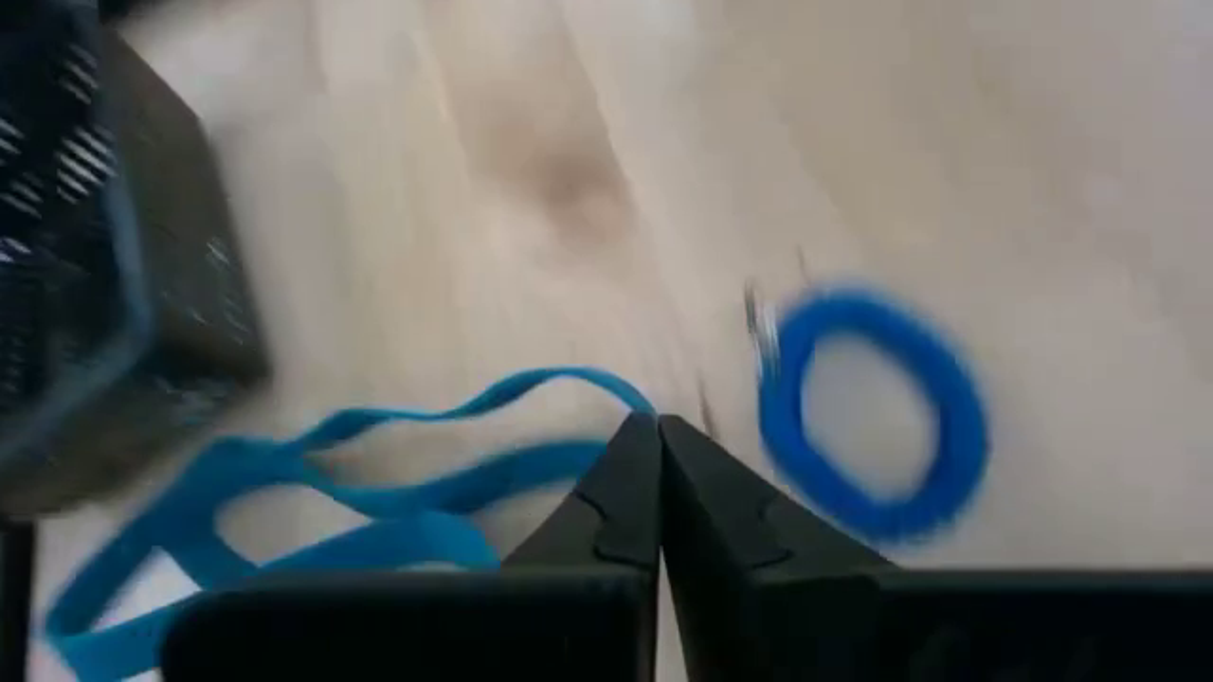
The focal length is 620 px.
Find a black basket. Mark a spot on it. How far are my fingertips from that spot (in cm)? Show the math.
Where the fingertips would meet: at (663, 444), depth ~ 10.9 cm
Black basket: at (133, 353), depth ~ 14.5 cm
Forward = object depth - fingertip depth = 14.5 - 10.9 = 3.6 cm
Right of the fingertips ~ -12.2 cm
Down from the fingertips ~ -1.5 cm
Distance = sqrt(forward**2 + right**2 + down**2) = sqrt(3.6**2 + (-12.2)**2 + (-1.5)**2) = 12.8 cm
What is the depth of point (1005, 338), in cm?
13.4
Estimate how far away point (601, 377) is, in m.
0.161
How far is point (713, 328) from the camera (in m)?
0.156
